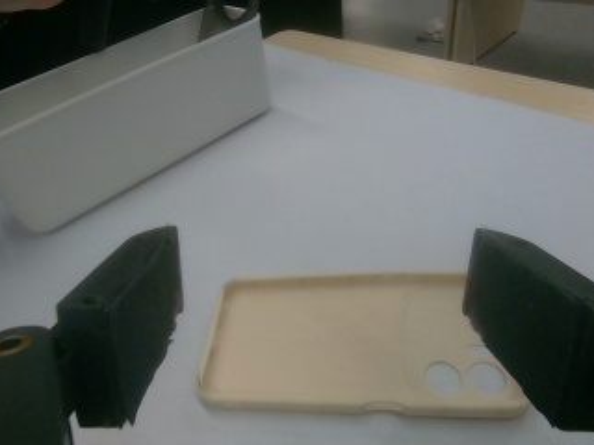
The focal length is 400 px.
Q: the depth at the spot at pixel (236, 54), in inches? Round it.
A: ~15 inches
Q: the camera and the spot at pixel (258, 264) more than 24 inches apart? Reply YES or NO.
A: NO
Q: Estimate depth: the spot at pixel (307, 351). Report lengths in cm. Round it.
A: ~23 centimeters
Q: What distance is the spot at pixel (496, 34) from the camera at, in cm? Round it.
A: ~190 centimeters
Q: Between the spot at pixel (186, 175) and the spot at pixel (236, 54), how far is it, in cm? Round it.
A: ~12 centimeters
